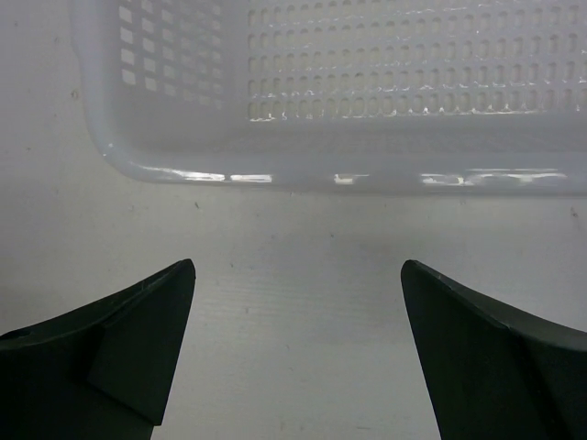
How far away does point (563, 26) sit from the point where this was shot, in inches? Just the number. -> 8.3
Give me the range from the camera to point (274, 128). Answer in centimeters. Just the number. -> 25.6
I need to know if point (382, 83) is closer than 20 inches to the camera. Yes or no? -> yes
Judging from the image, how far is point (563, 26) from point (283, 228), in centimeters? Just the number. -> 21.4
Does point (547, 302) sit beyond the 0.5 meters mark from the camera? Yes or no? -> no
